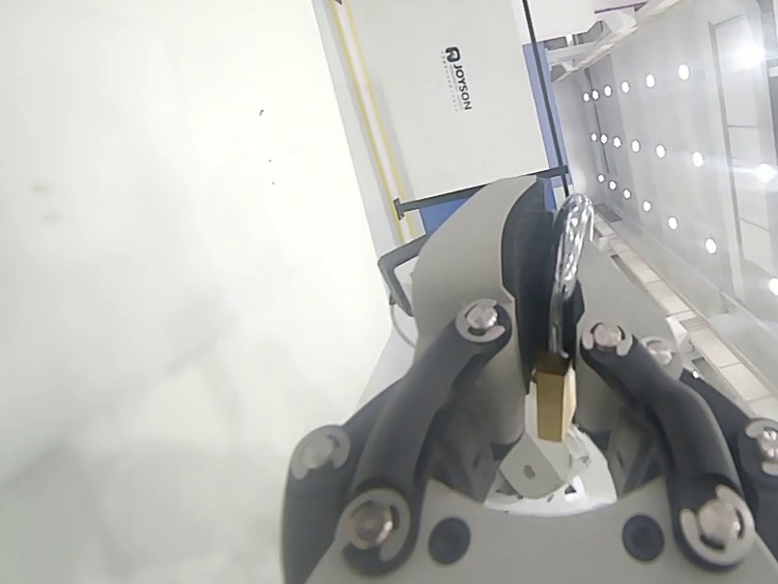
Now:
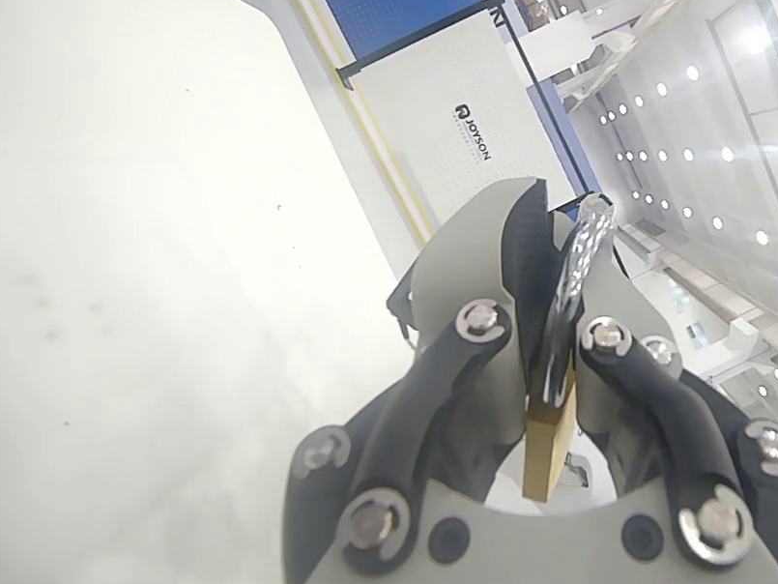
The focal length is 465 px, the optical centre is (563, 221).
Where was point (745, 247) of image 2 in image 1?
[693, 251]
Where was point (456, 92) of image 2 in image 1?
[450, 33]
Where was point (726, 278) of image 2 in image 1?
[668, 277]
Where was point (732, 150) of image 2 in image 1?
[702, 156]
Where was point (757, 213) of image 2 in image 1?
[711, 221]
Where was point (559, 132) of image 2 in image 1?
[545, 100]
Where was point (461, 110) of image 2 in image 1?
[451, 53]
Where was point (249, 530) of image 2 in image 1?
[177, 473]
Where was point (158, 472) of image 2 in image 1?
[84, 398]
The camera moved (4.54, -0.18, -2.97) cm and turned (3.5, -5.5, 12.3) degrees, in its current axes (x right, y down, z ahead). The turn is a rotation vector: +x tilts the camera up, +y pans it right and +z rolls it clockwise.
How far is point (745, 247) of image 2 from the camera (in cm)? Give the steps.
Match in image 1: (693, 251)
Lens distortion: small
Without the rotation = (693, 251) rotated by (-3.5, 5.5, -12.3) degrees = (750, 247)
Parallax in x = 750 − 745 = 5 px, too small to triangulate
Estimated depth ≈ 671.8 cm
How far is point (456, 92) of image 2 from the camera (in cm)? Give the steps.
Match in image 1: (450, 33)
Lens distortion: small
Without the rotation = (450, 33) rotated by (-3.5, 5.5, -12.3) degrees = (465, 91)
Parallax in x = 465 − 456 = 9 px, too small to triangulate
Estimated depth ≈ 286.9 cm
